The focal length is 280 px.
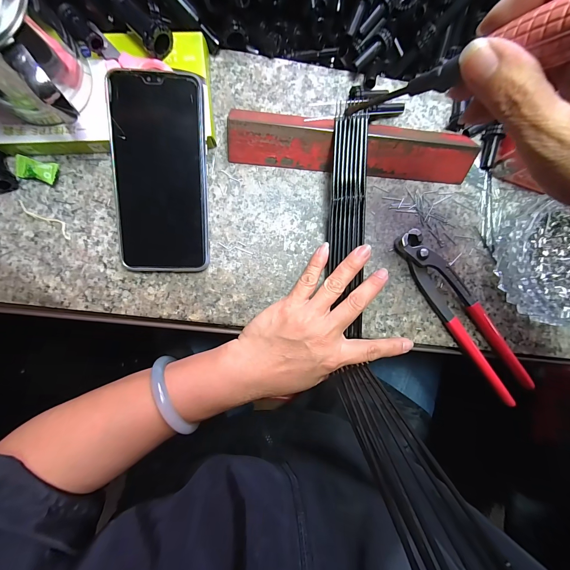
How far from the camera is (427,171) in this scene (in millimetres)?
268

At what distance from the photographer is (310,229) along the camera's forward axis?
0.876 feet

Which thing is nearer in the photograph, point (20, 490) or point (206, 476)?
point (20, 490)

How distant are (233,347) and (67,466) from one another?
14.7 centimetres

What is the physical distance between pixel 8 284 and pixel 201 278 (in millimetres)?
166

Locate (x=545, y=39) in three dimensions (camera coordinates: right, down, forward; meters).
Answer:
(0.101, -0.096, 0.108)

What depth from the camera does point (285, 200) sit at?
0.871 feet

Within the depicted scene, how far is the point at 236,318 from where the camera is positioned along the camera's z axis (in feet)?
0.85

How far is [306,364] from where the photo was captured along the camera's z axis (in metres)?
0.23

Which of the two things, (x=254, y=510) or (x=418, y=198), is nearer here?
(x=254, y=510)

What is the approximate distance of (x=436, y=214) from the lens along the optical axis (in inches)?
10.93

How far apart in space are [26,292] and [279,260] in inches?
8.82

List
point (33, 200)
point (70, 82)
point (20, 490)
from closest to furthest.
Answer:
1. point (20, 490)
2. point (70, 82)
3. point (33, 200)

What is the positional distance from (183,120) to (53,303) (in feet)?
0.64

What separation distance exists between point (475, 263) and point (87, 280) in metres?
0.37

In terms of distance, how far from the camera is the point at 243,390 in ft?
0.76

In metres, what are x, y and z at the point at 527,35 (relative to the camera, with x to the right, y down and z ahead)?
(0.098, -0.101, 0.112)

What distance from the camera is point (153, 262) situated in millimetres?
246

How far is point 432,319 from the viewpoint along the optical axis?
277mm

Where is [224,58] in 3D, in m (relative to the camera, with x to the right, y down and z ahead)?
(-0.057, -0.215, 0.263)

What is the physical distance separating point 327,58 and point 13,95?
0.878 feet

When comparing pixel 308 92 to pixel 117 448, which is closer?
pixel 117 448

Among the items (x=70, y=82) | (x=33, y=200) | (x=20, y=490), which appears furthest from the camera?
(x=33, y=200)
